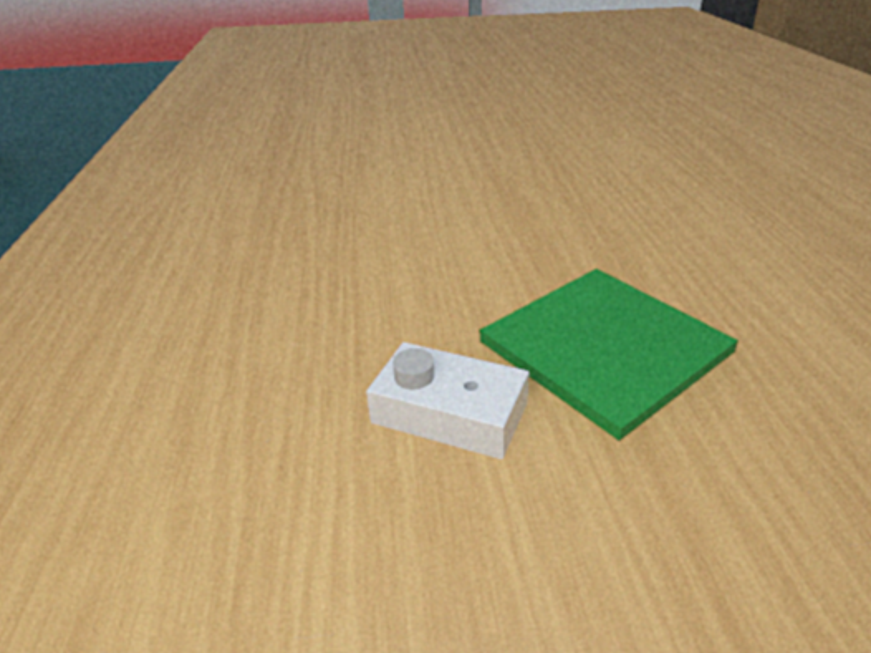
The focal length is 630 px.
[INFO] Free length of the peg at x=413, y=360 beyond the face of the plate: 1.0 centimeters
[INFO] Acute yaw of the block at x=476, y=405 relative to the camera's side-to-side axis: 23°
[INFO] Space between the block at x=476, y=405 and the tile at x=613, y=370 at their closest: 1.4 centimeters
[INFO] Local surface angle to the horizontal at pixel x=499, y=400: 0°
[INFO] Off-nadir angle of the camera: 53°
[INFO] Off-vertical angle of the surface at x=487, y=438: 0°
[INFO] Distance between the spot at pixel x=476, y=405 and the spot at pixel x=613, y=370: 8.2 centimeters
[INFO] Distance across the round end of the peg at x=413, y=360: 2.0 centimeters
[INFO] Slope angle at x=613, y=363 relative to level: 0°
